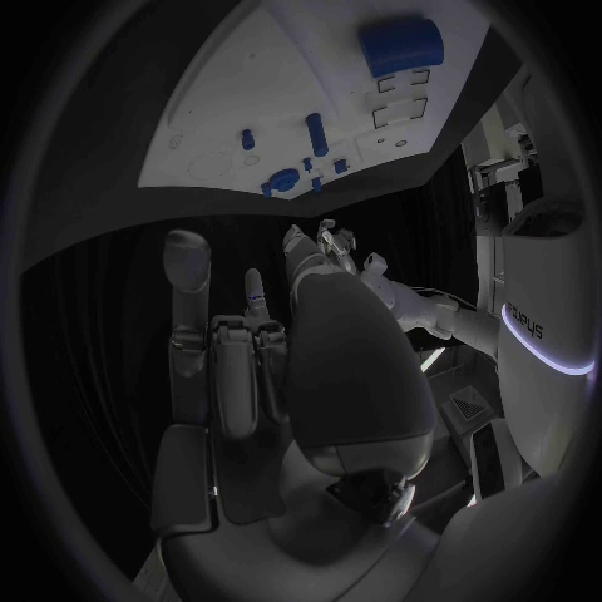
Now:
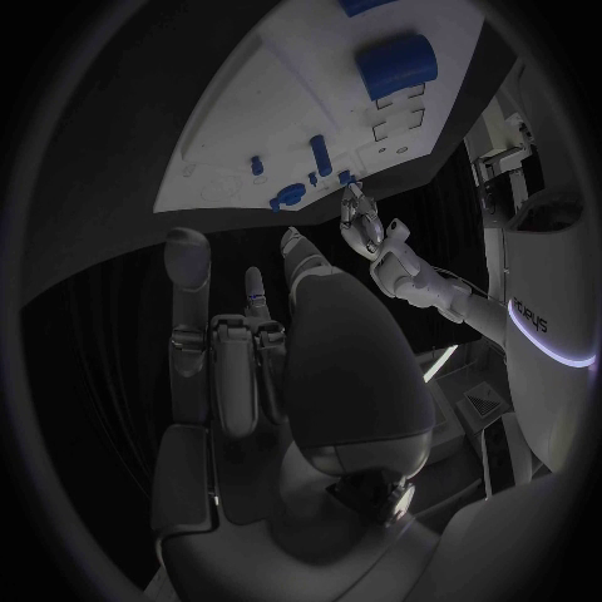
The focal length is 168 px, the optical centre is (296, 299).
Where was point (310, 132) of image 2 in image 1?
[307, 109]
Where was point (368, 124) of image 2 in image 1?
[368, 109]
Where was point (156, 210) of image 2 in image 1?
[140, 184]
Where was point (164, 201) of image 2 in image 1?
[150, 175]
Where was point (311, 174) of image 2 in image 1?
[306, 160]
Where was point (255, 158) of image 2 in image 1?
[246, 132]
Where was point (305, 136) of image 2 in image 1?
[301, 112]
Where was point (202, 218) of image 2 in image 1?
[190, 199]
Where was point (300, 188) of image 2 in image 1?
[294, 174]
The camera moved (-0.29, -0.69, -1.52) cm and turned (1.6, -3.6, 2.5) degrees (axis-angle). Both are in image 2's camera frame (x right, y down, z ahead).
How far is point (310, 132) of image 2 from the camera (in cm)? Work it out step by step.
Same point in image 1: (307, 109)
Lens distortion: too large to triangulate
Depth by eye ≈ 14.6 cm
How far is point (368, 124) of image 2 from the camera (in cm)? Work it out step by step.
Same point in image 1: (368, 109)
Lens distortion: too large to triangulate
Depth by eye ≈ 16.3 cm
